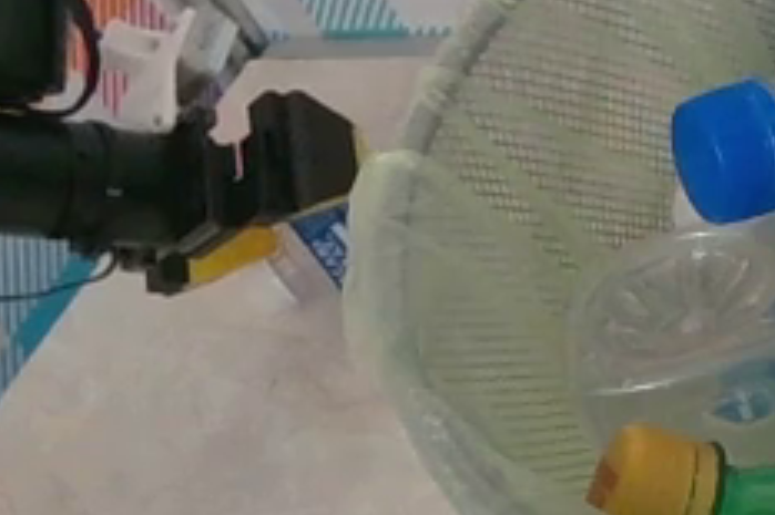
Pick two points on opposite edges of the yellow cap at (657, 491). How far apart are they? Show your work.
Real size ≈ 2.3 cm
Edges: (596, 471), (713, 510)
Apparent size = √((713 - 596)² + (510 - 471)²) = 123 px
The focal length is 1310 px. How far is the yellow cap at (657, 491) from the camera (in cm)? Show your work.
Depth = focal length · real size / apparent size = 1310 · 2.3 / 123 = 24.5 cm
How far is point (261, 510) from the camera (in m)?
0.67
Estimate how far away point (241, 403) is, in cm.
72.9
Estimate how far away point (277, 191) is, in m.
0.60
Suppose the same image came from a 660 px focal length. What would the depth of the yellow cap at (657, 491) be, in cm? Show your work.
Depth = focal length · real size / apparent size = 660 · 2.3 / 123 = 12.3 cm
